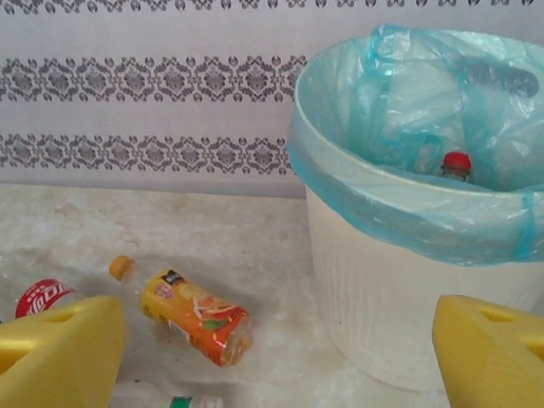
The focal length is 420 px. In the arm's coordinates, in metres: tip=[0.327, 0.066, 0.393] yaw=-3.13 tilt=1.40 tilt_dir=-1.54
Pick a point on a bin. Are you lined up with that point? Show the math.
Bin: pixel (393, 302)
Where the gripper would land if lowered straight down: below the image
Offset right in the image ≈ 0.080 m
Offset up in the image ≈ 0.149 m
Image right, in the arm's axes = (cos(yaw), sin(yaw)) = (cos(-3.13), sin(-3.13)) = (-1.000, -0.012)
Image up, in the arm's axes = (-sin(yaw), cos(yaw)) = (0.012, -1.000)
Move = offset right * image right + offset up * image up = 0.080 * (-1.000, -0.012) + 0.149 * (0.012, -1.000) = (-0.078, -0.150) m
Target = tip + move = (0.327, 0.066) + (-0.078, -0.150) = (0.249, -0.084) m
Distance to move = sqrt((-0.078)^2 + (-0.150)^2) = 0.169 m
Lined up (within 0.02 m)? 0.169 >= 0.02, so no
